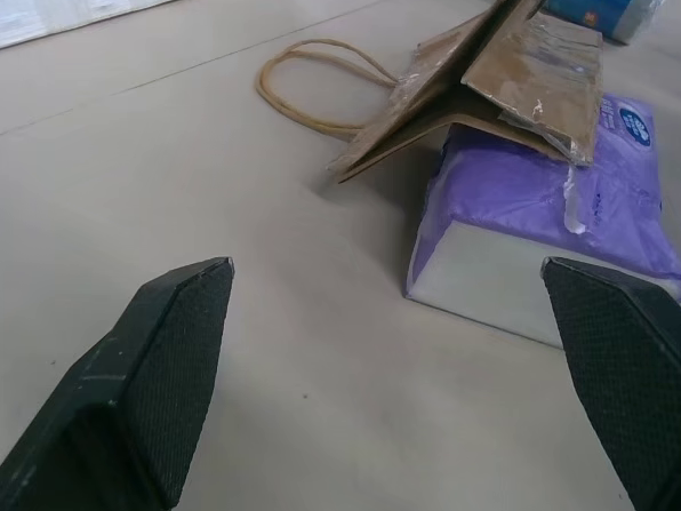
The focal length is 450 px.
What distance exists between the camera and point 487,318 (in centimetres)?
16.2

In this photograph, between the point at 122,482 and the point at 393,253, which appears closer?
the point at 122,482

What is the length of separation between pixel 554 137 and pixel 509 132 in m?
0.02

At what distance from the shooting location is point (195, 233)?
174 mm

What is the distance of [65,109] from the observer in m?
0.22

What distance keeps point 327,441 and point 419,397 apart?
33 millimetres

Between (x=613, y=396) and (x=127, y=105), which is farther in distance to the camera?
(x=127, y=105)

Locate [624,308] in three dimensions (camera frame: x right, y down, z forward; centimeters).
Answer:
(4.6, 0.9, 7.1)

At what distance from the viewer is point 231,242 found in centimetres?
17.3

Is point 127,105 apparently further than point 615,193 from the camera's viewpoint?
Yes

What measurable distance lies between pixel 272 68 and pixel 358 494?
0.22 meters

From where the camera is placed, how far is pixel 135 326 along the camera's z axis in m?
0.07

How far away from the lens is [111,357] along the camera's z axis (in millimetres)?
62

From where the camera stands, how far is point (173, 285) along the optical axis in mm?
77

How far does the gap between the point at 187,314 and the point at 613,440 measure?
74 mm

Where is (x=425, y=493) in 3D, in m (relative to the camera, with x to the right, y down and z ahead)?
(0.024, 0.067, 0.125)

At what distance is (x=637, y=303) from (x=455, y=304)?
9.2 cm

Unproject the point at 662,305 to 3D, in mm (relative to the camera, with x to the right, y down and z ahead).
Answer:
(52, 8, 71)

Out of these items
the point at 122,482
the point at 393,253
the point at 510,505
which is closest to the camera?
the point at 122,482

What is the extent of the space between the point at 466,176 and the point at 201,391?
4.15 inches

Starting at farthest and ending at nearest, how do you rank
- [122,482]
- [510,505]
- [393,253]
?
[393,253]
[510,505]
[122,482]

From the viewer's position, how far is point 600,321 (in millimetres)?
78

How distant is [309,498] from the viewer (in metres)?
0.12
